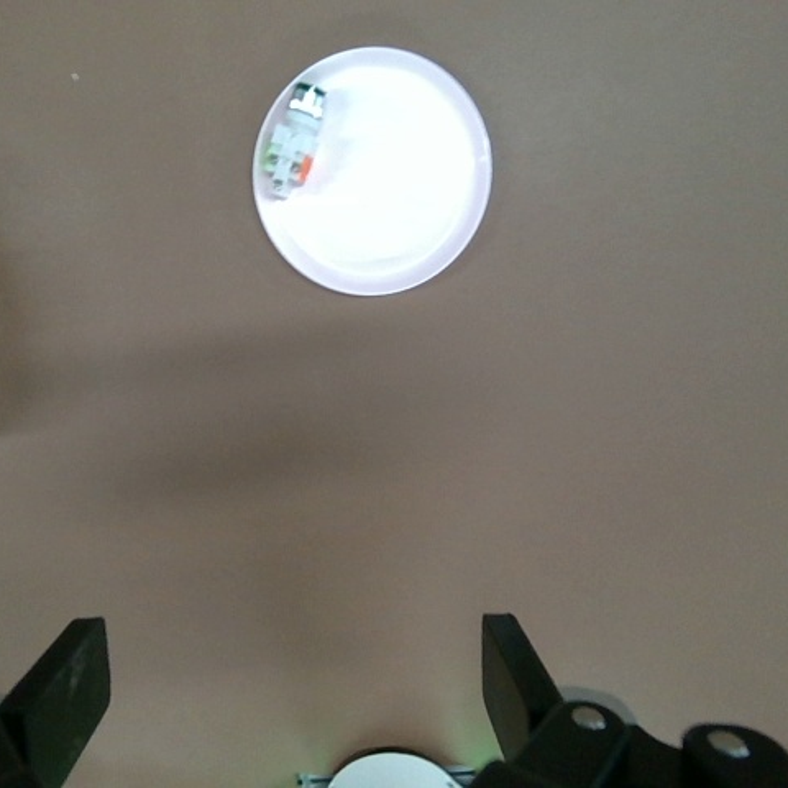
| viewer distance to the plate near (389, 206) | 51.4 centimeters |
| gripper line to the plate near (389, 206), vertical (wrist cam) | up by 17.2 centimeters |
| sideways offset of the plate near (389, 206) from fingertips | right by 5.7 centimeters |
